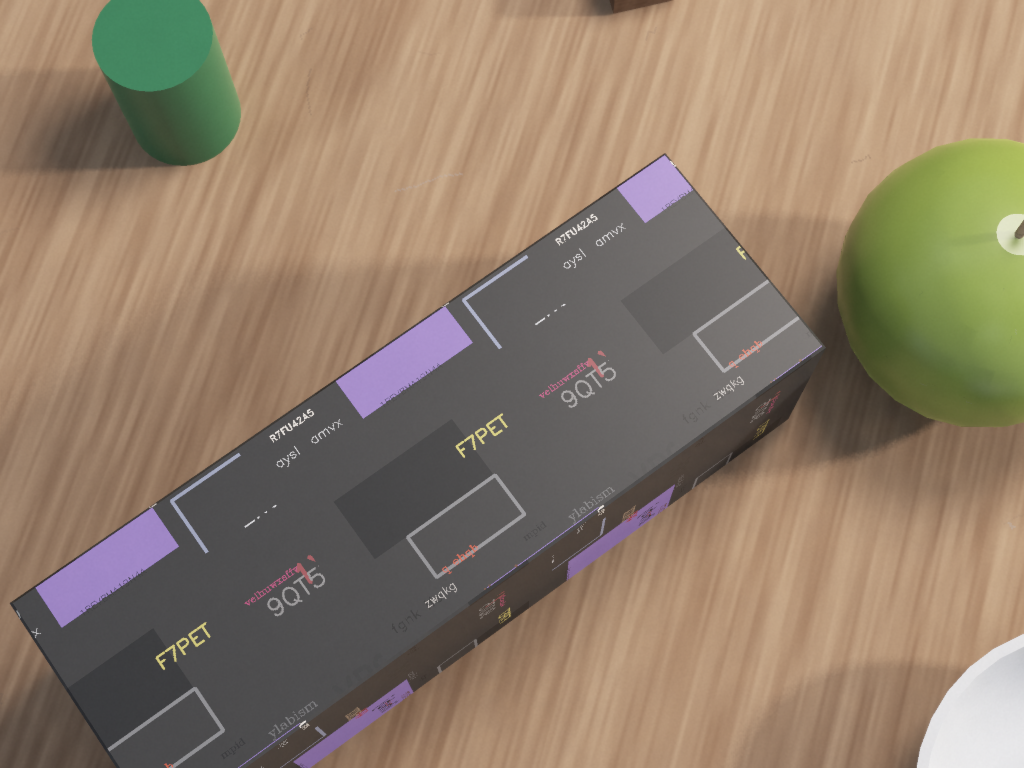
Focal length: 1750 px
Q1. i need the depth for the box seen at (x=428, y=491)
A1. ~443 millimetres.

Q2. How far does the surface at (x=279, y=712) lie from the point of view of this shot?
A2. ~427 millimetres.

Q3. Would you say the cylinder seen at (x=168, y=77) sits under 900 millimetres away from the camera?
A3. Yep.

